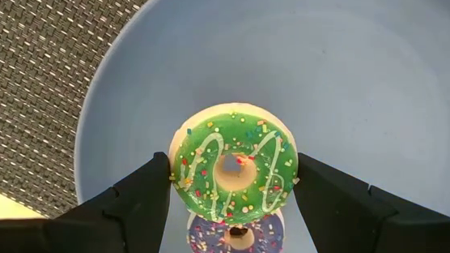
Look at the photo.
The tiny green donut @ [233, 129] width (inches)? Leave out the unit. 1.7
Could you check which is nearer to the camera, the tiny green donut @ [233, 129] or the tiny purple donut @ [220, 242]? tiny green donut
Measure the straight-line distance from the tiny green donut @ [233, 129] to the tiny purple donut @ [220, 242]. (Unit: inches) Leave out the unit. 2.8
